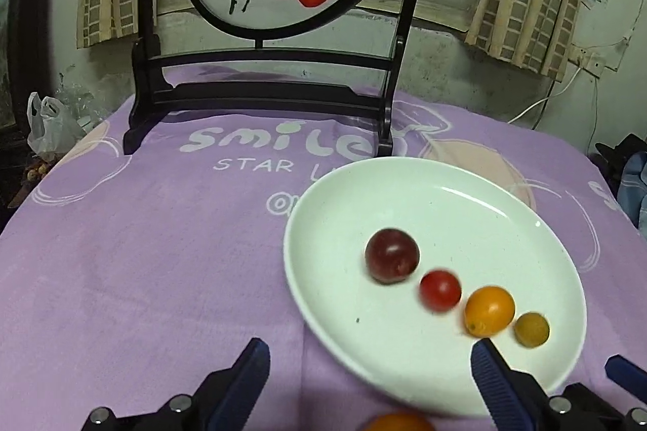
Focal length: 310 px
Would pulling the small red tomato at <440, 290> to the right bring it closer to the centre of the photo? Answer in JSON. -> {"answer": "no"}
If this photo were flipped left-to-right, on which side would the purple cloth at <131, 278> appear, left or right? Answer in JSON. -> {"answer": "right"}
